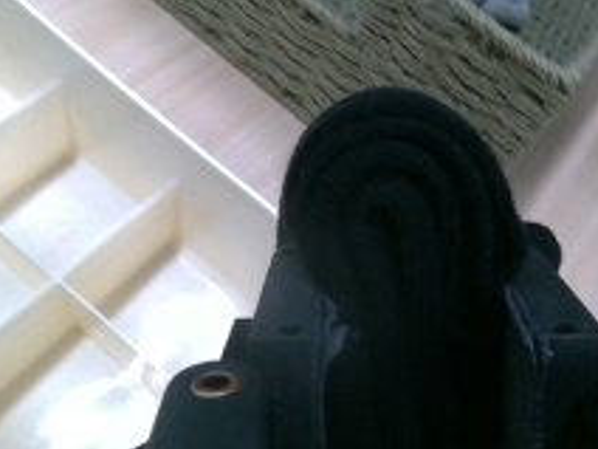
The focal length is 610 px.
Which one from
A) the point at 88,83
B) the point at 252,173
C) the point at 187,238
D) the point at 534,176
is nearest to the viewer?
the point at 88,83

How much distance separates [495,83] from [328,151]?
0.164m

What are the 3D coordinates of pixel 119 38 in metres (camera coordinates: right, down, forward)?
(-0.092, -0.096, 0.328)

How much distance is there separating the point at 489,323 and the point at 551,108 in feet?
0.518

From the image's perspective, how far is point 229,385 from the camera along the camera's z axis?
71mm

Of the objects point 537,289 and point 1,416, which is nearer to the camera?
point 537,289

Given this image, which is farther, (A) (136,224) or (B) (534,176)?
(B) (534,176)

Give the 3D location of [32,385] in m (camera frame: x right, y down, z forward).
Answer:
(-0.103, 0.063, 0.243)

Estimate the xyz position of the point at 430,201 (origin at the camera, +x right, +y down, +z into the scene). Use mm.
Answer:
(19, -3, 89)

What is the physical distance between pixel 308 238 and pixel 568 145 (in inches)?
12.43

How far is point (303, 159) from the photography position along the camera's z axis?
93 millimetres

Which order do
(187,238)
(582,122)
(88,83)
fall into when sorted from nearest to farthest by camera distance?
(88,83), (187,238), (582,122)

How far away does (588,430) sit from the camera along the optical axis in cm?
7.2

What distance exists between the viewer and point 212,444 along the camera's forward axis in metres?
0.061

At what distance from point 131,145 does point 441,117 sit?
183 millimetres

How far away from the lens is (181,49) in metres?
0.332

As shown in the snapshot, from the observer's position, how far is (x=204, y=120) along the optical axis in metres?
0.316

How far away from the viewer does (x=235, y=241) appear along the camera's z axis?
24.4cm

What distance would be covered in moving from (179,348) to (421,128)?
0.647ft

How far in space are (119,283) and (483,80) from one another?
0.559 feet

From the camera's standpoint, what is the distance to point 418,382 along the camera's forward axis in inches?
3.48

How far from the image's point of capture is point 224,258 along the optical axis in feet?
0.859

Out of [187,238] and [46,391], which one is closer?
[46,391]
